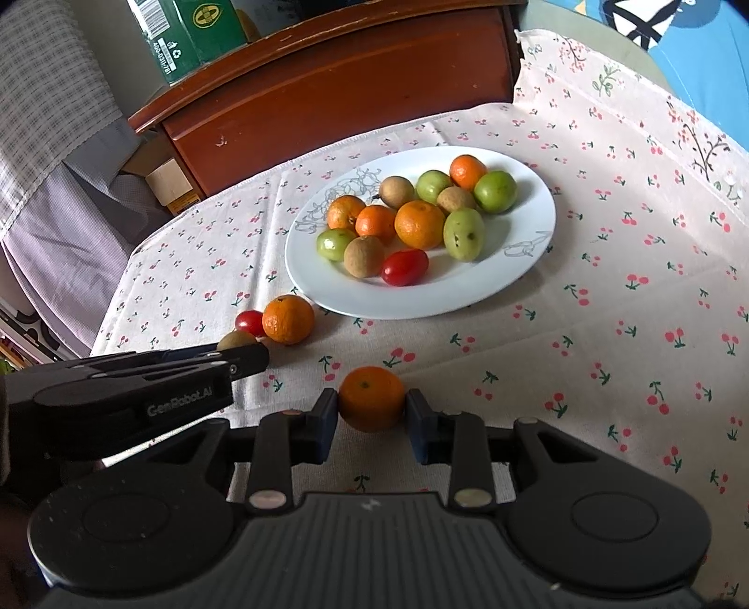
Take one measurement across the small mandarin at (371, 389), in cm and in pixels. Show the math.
Physical size ≈ 2.8 cm
Edges: (371, 366), (371, 433)
Size in the image = 433 - 366 = 67 px
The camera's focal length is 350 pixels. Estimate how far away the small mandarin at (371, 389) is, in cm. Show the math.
Depth = focal length · physical size / size in the image = 350 · 2.8 / 67 = 14.6 cm
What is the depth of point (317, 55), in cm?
30.5
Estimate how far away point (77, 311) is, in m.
0.510
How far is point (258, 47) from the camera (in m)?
0.276
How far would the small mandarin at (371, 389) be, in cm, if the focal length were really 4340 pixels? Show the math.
Depth = focal length · physical size / size in the image = 4340 · 2.8 / 67 = 181.4 cm
